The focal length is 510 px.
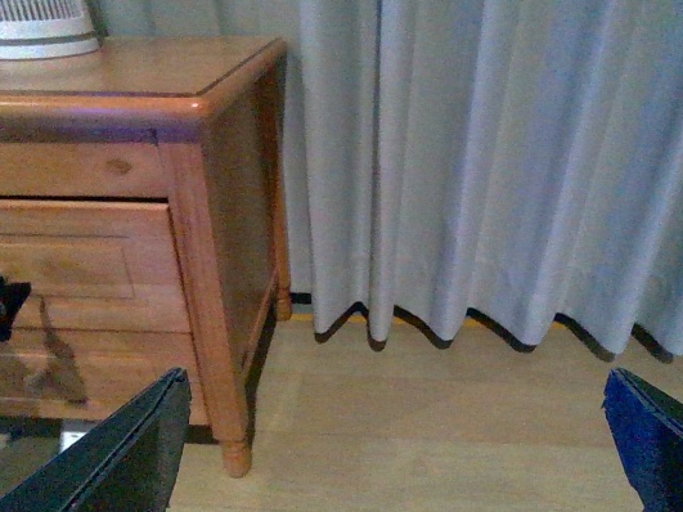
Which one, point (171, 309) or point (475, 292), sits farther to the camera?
point (475, 292)

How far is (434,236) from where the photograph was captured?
86.4 cm

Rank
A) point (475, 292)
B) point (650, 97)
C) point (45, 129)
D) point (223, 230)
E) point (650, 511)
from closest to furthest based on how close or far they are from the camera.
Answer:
point (650, 511) → point (45, 129) → point (223, 230) → point (650, 97) → point (475, 292)

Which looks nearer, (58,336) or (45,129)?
(45,129)

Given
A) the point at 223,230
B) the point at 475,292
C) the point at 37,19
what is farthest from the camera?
the point at 475,292

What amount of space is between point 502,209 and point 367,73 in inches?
12.07

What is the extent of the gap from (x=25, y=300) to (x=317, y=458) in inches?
17.01

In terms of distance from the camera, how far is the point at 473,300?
934mm

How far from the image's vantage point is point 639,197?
76.3cm

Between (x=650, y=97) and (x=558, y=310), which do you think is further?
(x=558, y=310)

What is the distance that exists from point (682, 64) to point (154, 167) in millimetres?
676

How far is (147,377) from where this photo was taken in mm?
575

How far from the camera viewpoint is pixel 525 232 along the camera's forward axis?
0.84m

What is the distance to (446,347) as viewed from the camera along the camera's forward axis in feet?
3.10

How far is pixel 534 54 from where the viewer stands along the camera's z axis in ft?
2.28

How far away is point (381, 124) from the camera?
0.73 metres

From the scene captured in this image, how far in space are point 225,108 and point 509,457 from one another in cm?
60.9

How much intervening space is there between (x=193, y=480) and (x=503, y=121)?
0.67m

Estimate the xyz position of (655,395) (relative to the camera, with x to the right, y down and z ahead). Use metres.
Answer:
(0.055, 0.024, 0.087)

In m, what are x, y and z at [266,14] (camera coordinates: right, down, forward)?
(-0.106, -0.342, 0.737)

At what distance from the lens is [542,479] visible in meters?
0.69

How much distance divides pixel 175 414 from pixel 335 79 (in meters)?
0.68

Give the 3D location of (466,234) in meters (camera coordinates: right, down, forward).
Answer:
(0.197, -0.033, 0.805)
